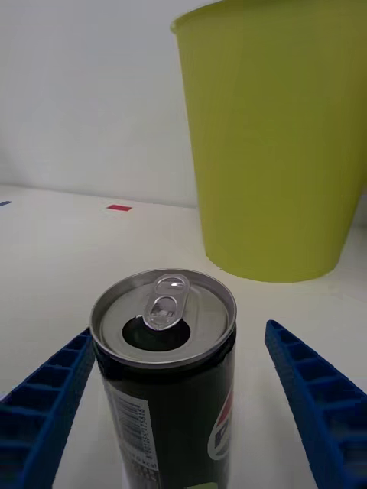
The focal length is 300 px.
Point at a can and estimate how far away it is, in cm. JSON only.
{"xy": [166, 361], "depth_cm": 8.9}
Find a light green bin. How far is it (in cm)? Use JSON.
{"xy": [275, 116], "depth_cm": 22.0}
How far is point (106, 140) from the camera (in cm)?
51.5
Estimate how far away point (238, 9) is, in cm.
19.1
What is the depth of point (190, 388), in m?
0.09
